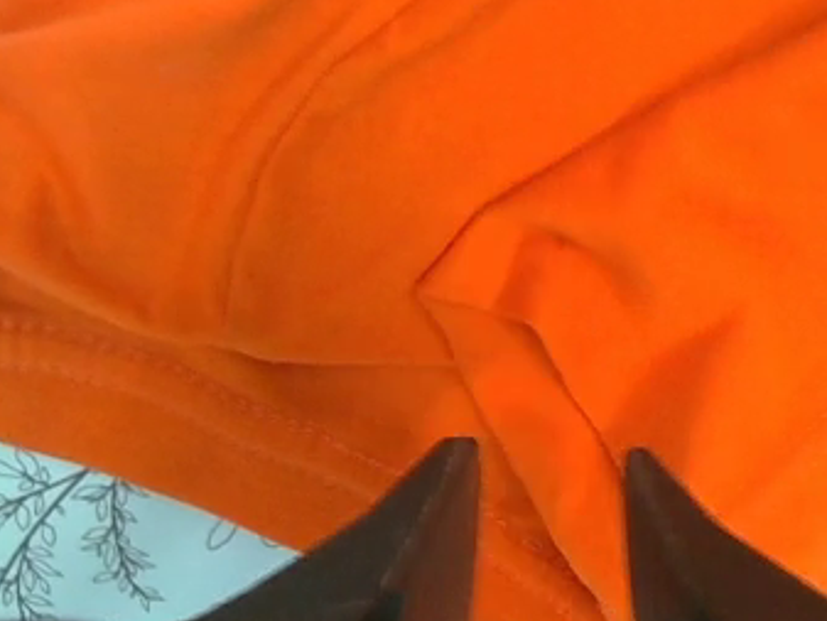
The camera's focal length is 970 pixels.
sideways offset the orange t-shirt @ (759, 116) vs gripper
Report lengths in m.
right 0.039 m
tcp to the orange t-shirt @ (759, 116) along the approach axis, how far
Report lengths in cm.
approx. 6.6 cm
